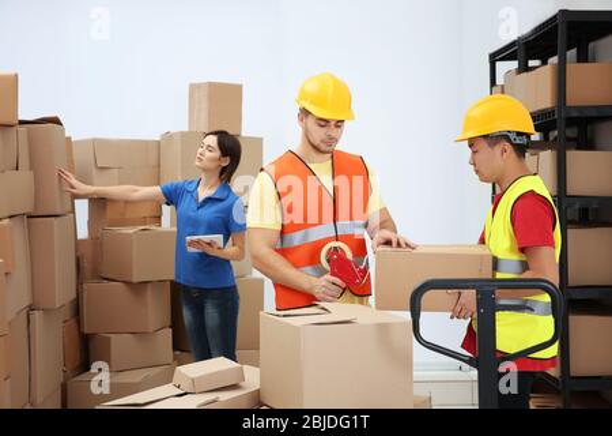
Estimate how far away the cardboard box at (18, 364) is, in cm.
337.7
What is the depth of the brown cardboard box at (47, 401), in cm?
380.9
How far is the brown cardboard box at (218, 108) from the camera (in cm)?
465.6
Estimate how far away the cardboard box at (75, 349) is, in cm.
455.1
